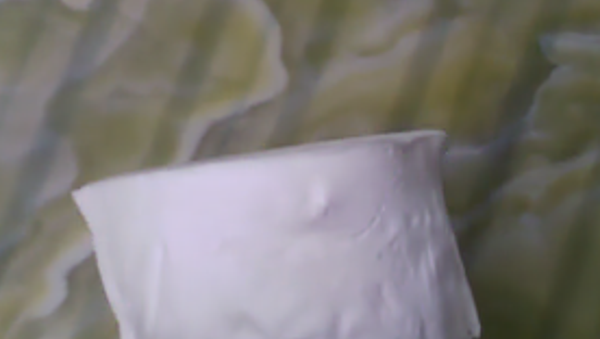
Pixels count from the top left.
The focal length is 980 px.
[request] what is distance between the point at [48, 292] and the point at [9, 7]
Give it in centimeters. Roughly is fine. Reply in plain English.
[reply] The distance of the point at [48, 292] from the point at [9, 7] is about 10 centimeters.
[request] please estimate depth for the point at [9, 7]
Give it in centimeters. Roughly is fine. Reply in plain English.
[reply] Relative to the camera, the point at [9, 7] sits at a depth of 36 centimeters.
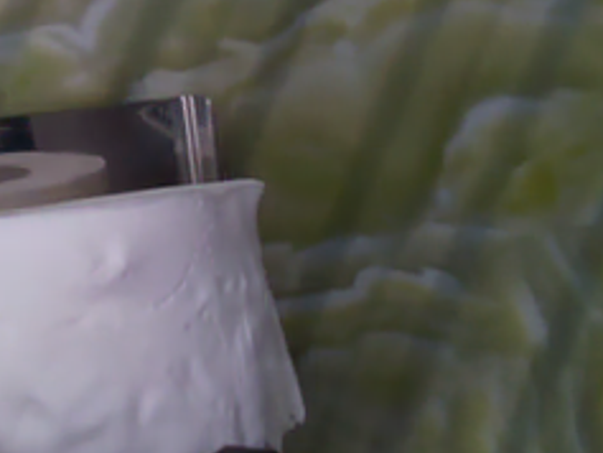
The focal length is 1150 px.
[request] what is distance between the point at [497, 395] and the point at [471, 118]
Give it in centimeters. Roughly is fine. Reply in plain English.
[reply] The distance of the point at [497, 395] from the point at [471, 118] is about 9 centimeters.
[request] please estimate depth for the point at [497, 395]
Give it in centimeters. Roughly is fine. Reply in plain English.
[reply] Relative to the camera, the point at [497, 395] sits at a depth of 39 centimeters.
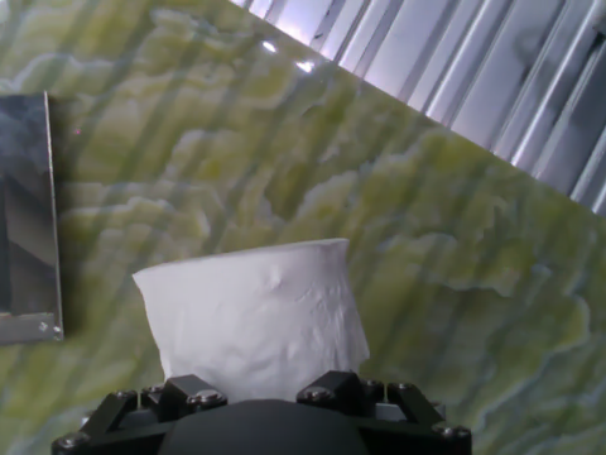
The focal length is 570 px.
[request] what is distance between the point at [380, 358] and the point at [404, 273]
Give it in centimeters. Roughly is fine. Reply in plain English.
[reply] The distance of the point at [380, 358] from the point at [404, 273] is about 7 centimeters.
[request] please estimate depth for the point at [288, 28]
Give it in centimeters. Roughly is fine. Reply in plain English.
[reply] Relative to the camera, the point at [288, 28] sits at a depth of 44 centimeters.
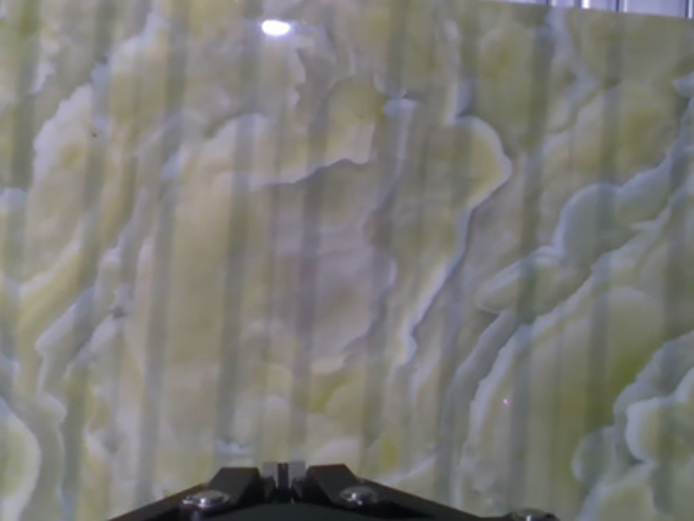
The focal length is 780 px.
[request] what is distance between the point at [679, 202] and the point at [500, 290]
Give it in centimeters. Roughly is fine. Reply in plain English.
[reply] The distance of the point at [679, 202] from the point at [500, 290] is about 11 centimeters.
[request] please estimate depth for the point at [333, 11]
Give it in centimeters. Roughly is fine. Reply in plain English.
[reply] Relative to the camera, the point at [333, 11] sits at a depth of 43 centimeters.
